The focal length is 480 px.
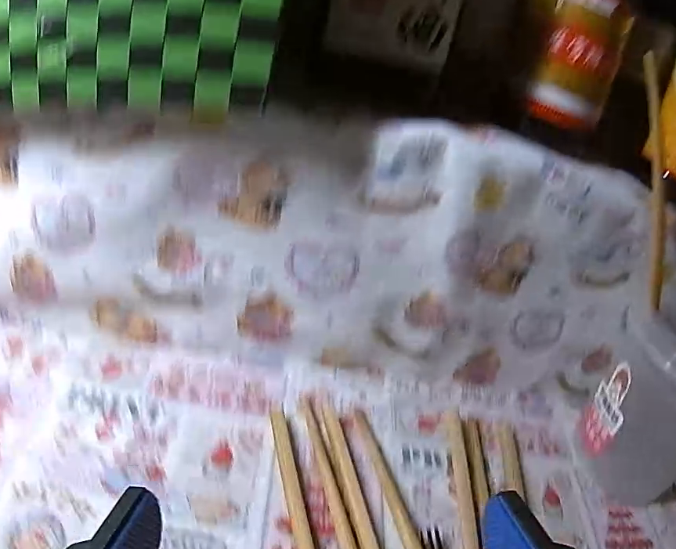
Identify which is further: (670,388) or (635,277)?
(635,277)

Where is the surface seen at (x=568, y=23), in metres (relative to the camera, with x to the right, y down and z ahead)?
(0.114, -0.132, 0.200)

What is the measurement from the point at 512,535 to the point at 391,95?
0.634ft

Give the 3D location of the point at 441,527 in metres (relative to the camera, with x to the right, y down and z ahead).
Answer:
(0.049, 0.114, 0.195)

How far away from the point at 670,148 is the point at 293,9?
0.223 m

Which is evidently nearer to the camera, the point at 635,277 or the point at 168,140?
the point at 168,140

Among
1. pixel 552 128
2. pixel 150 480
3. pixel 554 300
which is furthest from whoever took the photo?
pixel 554 300

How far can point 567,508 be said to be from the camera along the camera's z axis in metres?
0.216

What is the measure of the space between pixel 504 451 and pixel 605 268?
0.390 feet

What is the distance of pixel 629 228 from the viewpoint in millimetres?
229

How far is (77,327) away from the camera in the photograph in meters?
0.248

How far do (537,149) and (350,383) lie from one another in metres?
0.162

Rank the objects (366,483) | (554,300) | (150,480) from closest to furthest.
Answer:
(150,480)
(366,483)
(554,300)

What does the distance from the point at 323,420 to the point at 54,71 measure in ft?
0.672

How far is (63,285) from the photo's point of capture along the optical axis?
23.0 cm

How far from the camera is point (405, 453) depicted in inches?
9.06

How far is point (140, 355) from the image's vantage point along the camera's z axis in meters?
0.249

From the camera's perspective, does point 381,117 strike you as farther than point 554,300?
No

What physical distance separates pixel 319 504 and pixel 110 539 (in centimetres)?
13.5

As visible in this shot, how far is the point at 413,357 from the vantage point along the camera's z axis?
10.74 inches

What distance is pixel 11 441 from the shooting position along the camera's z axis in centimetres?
18.0

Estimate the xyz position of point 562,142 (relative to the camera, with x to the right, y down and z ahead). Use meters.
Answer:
(0.120, -0.076, 0.235)

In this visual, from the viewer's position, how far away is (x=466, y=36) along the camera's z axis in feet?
0.773
